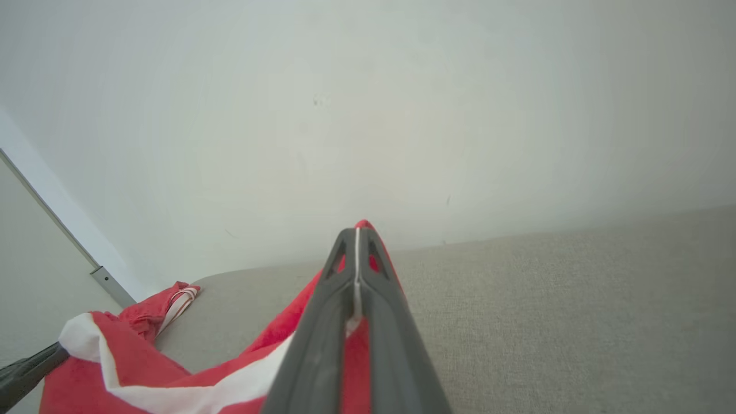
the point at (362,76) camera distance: 44.7 centimeters.
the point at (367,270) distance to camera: 7.9 centimeters.
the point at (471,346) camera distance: 24.3 centimeters.
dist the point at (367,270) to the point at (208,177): 68.8 centimeters.
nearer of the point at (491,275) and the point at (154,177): The point at (491,275).
